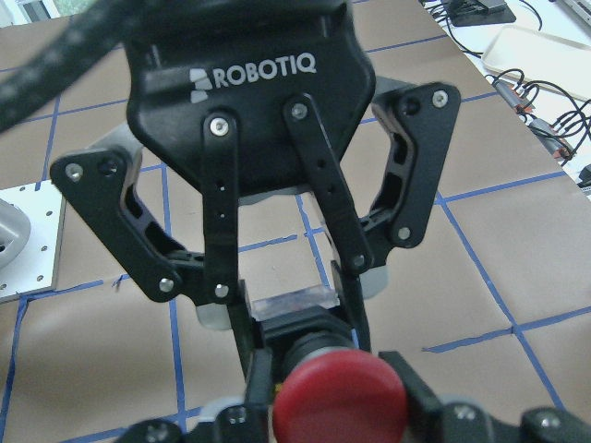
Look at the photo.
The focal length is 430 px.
<question>Which has the larger depth value, point (x=208, y=265) or point (x=66, y=369)? Tell me briefly.</question>
<answer>point (x=66, y=369)</answer>
<question>If I'm looking through this camera, how far away is point (x=305, y=178)? Tell me briefly.</question>
<answer>Close to 14.8 cm.</answer>
<question>between point (x=545, y=65) and point (x=135, y=397) which is further from camera
Answer in a sentence.</question>
<answer>Point (x=545, y=65) lies farther out.</answer>
<question>what depth is point (x=551, y=180) at
Tell me briefly.</question>
<answer>75.7 cm.</answer>
<question>Compute the depth of point (x=519, y=245) in camera coordinates. Answer in a sentence.</question>
<answer>That's 68.4 cm.</answer>
